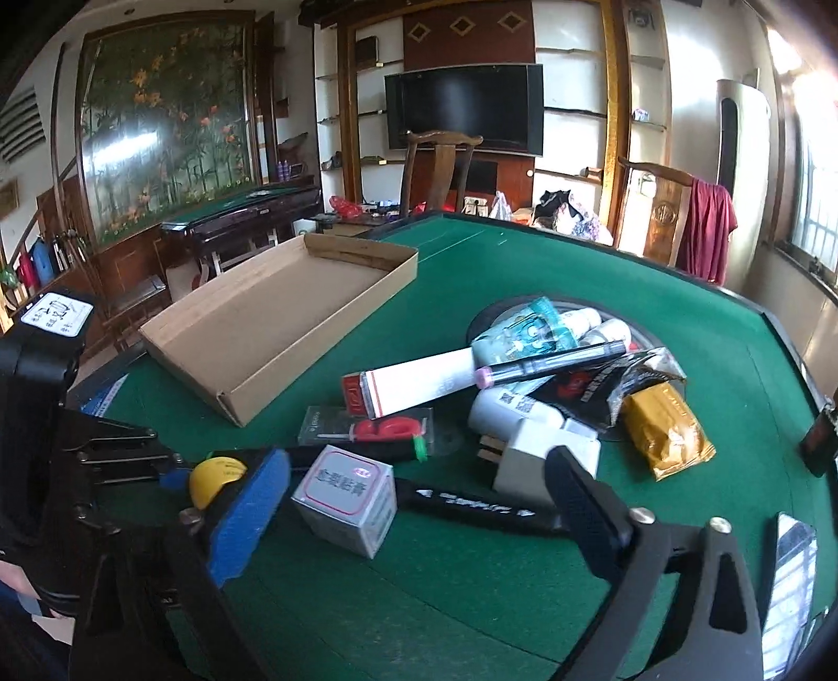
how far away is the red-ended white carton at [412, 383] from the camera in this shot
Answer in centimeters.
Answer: roughly 19.6 cm
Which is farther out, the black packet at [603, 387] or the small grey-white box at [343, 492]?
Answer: the black packet
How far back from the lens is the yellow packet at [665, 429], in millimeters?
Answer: roughly 170 mm
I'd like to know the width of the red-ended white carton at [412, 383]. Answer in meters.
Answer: roughly 0.028 m
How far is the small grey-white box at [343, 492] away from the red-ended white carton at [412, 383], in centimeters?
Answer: roughly 8.3 cm
